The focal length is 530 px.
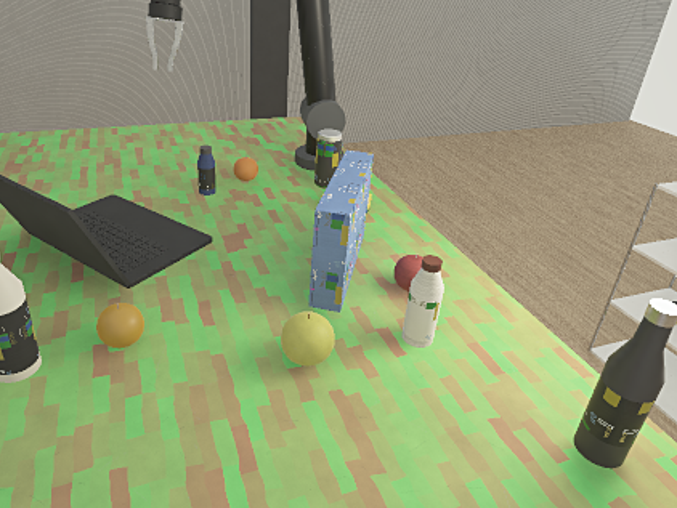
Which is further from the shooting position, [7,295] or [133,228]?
[133,228]

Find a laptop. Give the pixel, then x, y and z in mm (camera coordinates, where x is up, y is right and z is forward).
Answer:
[108,218], at (79, -512, 1117)

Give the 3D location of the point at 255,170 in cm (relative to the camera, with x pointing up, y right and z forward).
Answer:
(22.0, -22.1, 135.4)

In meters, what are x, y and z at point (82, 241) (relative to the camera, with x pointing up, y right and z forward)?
(0.022, -0.432, 0.847)

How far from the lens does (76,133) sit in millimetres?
1587

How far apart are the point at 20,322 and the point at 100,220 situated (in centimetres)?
45.9

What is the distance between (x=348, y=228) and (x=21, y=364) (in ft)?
1.705

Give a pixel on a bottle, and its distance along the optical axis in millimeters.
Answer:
(626, 390), 649 millimeters

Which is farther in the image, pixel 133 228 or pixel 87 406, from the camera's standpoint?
pixel 133 228

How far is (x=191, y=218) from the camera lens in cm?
117.4

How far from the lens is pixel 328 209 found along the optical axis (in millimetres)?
841

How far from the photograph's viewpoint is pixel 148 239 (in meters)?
1.055

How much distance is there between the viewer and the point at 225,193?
1.303 meters

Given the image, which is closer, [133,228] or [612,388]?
[612,388]

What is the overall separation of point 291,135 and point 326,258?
943 mm

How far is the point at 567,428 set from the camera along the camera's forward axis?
75.9 centimetres

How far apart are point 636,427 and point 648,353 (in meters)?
0.104

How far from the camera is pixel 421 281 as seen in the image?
0.819 m

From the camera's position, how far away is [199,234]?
1.092 meters

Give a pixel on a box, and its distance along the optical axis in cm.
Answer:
[339, 231], 84.7 cm
